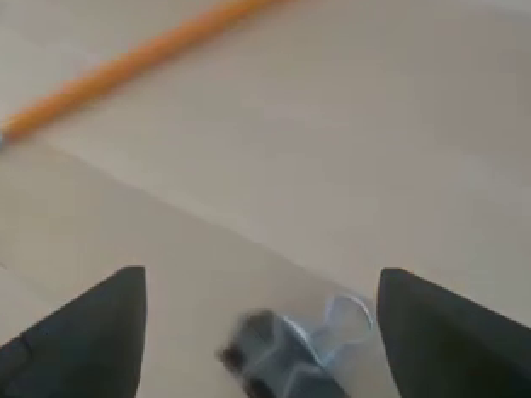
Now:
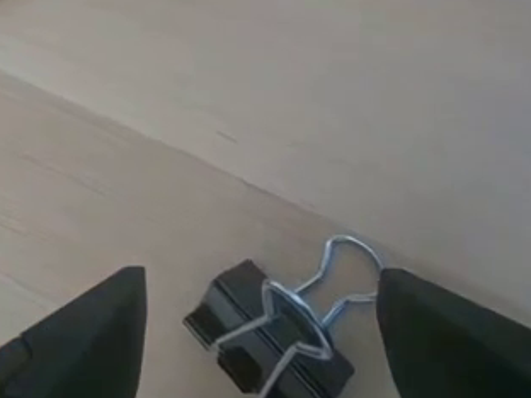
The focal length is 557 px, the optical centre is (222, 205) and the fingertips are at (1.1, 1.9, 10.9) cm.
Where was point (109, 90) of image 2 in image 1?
[173, 182]
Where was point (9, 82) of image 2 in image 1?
[98, 173]
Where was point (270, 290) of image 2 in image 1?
[279, 323]
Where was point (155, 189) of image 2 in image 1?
[202, 256]
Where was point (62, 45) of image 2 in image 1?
[140, 147]
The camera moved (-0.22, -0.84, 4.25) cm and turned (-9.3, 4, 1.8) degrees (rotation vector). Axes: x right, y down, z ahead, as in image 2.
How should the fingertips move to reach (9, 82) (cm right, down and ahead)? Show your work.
Same point in image 1: (98, 173)
Lens distortion: small
With the camera's turn undone = (98, 173) rotated by (9.3, -4, -1.8) degrees = (51, 84)
Shift in x = 51 - 9 = 42 px
Pixels from centre = 51 - 222 = -171 px
Depth = (focal length × move right - pixels from centre × move ahead) / shift = (557 × (-0.22) - (-171) × 4.25) / 42 = (-122.54 - (-726.75)) / 42 = 604.21 / 42 = 14.4 cm
Right of the camera = (x - centre x) × depth / focal length = (9 - 222) × 14.4 / 557 = -5.5 cm
Down from the camera = (y - centre y) × depth / focal length = (82 - 205) × 14.4 / 557 = -3.2 cm
Offset = (right, down, depth) - fingertips = (-5.5, -3.2, 14.4) - (1.1, 1.9, 10.9) = (-6.6, -5.1, 3.5) cm
Is that point where the fingertips would close? no
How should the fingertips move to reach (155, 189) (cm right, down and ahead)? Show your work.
Same point in image 1: (202, 256)
Lens distortion: small
With the camera's turn undone = (202, 256) rotated by (9.3, -4, -1.8) degrees = (163, 167)
Shift in y = 167 - 189 = -22 px
Pixels from centre = 167 - 205 = -38 px
Depth = (focal length × move down - pixels from centre × move ahead) / shift = (557 × (-0.84) - (-38) × 4.25) / (-22) = (-467.88 - (-161.5)) / (-22) = -306.38 / (-22) = 13.9 cm
Right of the camera = (x - centre x) × depth / focal length = (155 - 222) × 13.9 / 557 = -1.7 cm
Down from the camera = (y - centre y) × depth / focal length = (189 - 205) × 13.9 / 557 = -0.4 cm
Offset = (right, down, depth) - fingertips = (-1.7, -0.4, 13.9) - (1.1, 1.9, 10.9) = (-2.8, -2.3, 3.0) cm
Is that point where the fingertips would close? no
